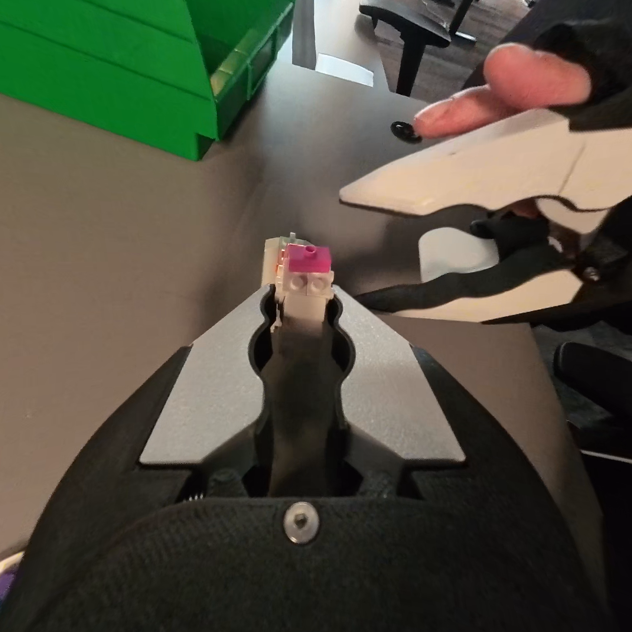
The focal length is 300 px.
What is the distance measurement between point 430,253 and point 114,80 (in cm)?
21.1

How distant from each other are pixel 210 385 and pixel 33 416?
0.11 metres

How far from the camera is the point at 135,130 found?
0.20 meters

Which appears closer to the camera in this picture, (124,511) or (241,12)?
(124,511)

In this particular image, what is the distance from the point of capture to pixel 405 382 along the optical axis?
83 mm

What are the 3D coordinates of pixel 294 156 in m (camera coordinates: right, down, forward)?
(-0.019, -0.135, 0.253)

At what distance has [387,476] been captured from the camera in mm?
65

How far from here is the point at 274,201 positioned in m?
0.22

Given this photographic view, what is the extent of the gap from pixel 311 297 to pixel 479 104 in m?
0.10

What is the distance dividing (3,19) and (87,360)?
193 millimetres

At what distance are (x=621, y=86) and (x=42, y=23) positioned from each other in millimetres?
262

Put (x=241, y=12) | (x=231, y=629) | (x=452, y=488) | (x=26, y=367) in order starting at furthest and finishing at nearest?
(x=241, y=12), (x=26, y=367), (x=452, y=488), (x=231, y=629)

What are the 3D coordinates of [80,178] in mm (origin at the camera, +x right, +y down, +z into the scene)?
(-152, -88, 187)

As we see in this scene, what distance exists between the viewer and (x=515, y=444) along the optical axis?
68 millimetres

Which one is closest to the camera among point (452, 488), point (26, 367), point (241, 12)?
point (452, 488)

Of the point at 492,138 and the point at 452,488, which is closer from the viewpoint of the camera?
the point at 452,488

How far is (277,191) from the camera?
22.8 centimetres

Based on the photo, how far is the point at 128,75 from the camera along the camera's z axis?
171 millimetres

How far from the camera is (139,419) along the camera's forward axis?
0.229 ft

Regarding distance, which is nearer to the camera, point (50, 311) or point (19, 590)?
point (19, 590)

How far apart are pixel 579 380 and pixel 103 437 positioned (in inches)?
19.64

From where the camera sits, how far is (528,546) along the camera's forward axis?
5.2 centimetres

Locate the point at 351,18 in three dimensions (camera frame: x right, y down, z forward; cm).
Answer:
(8.3, -72.5, 73.5)
